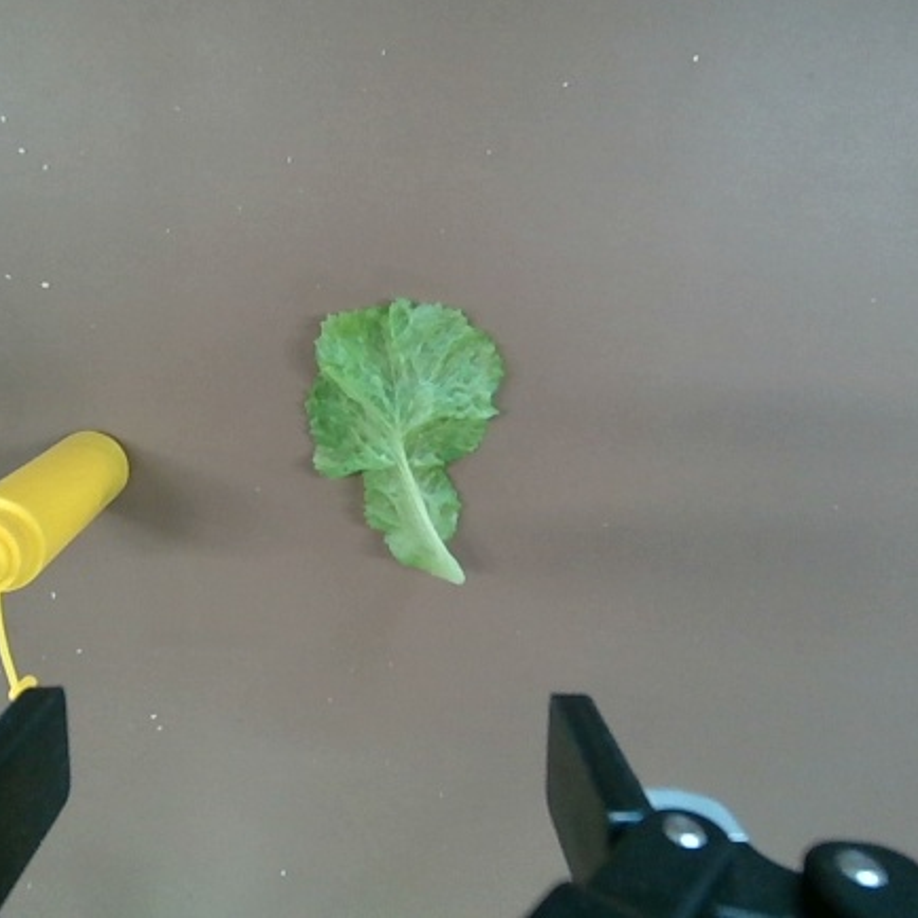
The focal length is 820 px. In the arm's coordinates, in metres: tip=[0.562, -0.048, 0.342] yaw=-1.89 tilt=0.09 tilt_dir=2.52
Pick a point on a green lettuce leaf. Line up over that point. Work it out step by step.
Green lettuce leaf: pixel (409, 373)
Where the gripper would land: (360, 402)
Gap right in the picture ≈ 0.028 m
Gap up in the picture ≈ 0.017 m
Picture right, in the arm's axes = (cos(yaw), sin(yaw)) = (cos(-1.89), sin(-1.89)) = (-0.314, -0.949)
Picture up, in the arm's axes = (-sin(yaw), cos(yaw)) = (0.949, -0.314)
Move = gap right × picture right + gap up × picture up = 0.028 × (-0.314, -0.949) + 0.017 × (0.949, -0.314) = (0.007, -0.032) m
Target = tip + move = (0.562, -0.048) + (0.007, -0.032) = (0.569, -0.080) m
Distance to move = √(0.007² + (-0.032)²) = 0.033 m
Lined up before the move (within 0.02 m)? 0.033 ≥ 0.02, so no
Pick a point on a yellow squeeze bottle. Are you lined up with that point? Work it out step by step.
Yellow squeeze bottle: pixel (9, 531)
Where the gripper would land: (360, 402)
Gap right in the picture ≈ -0.155 m
Gap up in the picture ≈ -0.033 m
Picture right, in the arm's axes = (cos(yaw), sin(yaw)) = (cos(-1.89), sin(-1.89)) = (-0.314, -0.949)
Picture up, in the arm's axes = (-sin(yaw), cos(yaw)) = (0.949, -0.314)
Move = gap right × picture right + gap up × picture up = -0.155 × (-0.314, -0.949) + (-0.033) × (0.949, -0.314) = (0.017, 0.157) m
Target = tip + move = (0.562, -0.048) + (0.017, 0.157) = (0.579, 0.109) m
Distance to move = √(0.017² + 0.157²) = 0.158 m
Lined up (within 0.02 m)? 0.158 ≥ 0.02, so no
